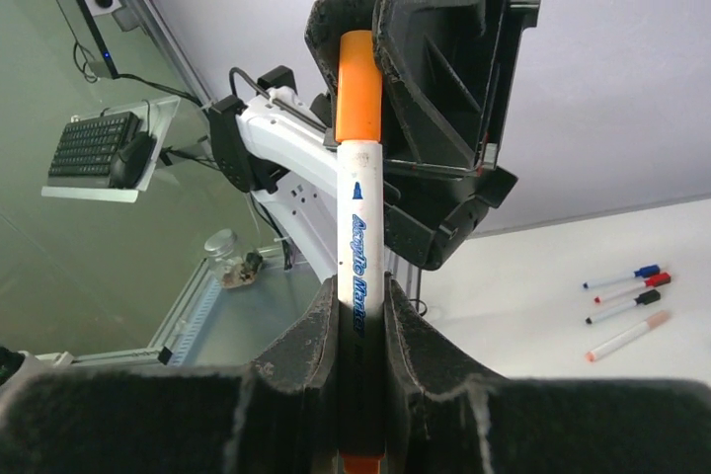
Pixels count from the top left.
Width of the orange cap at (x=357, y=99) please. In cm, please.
about 1.2 cm
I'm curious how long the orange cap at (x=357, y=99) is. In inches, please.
about 1.2 in
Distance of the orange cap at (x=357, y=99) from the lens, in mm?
about 118 mm
